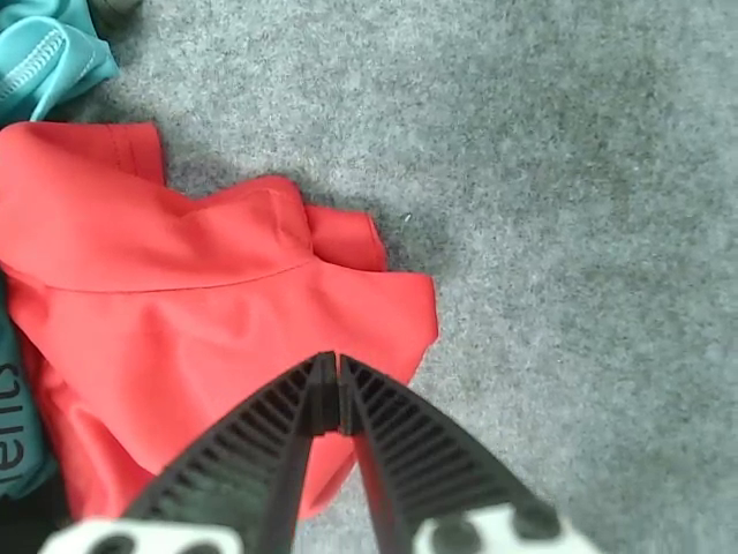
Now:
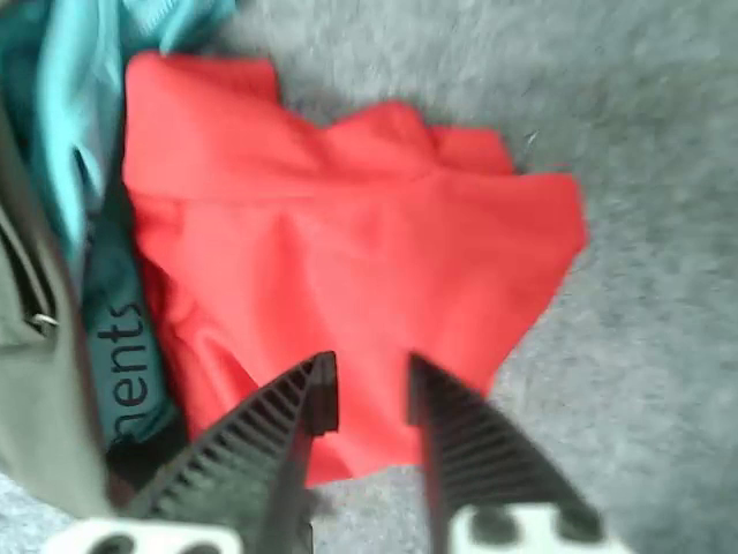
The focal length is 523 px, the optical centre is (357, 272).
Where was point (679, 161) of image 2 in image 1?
[534, 248]
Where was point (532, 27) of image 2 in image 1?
[409, 116]
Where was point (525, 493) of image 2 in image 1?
on the gripper
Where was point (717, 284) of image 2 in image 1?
[562, 357]
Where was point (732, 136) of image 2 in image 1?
[582, 231]
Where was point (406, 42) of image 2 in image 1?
[291, 116]
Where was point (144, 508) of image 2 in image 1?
on the gripper
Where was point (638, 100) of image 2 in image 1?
[500, 192]
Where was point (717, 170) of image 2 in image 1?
[567, 258]
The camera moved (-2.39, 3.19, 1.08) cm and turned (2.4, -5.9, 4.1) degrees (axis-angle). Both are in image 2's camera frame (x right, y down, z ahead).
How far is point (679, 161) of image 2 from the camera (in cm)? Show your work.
Same point in image 1: (534, 248)
Lens distortion: small
Corrected for the turn = (534, 248) rotated by (-2.4, 5.9, -4.1) degrees = (595, 254)
Parallax in y = 254 - 161 = 93 px
Pixels from centre = 254 - 272 = -18 px
Depth = (focal length * move down - pixels from centre * move ahead) / parallax = (523 * 3.19 - (-18) * 1.08) / 93 = (1668.37 - (-19.44)) / 93 = 1687.81 / 93 = 18.1 cm
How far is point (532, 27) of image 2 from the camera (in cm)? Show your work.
Same point in image 1: (409, 116)
Lens distortion: small
Corrected for the turn = (409, 116) rotated by (-2.4, 5.9, -4.1) degrees = (453, 132)
Parallax in y = 132 - 27 = 105 px
Pixels from centre = 132 - 272 = -140 px
Depth = (focal length * move down - pixels from centre * move ahead) / parallax = (523 * 3.19 - (-140) * 1.08) / 105 = (1668.37 - (-151.2)) / 105 = 1819.57 / 105 = 17.3 cm
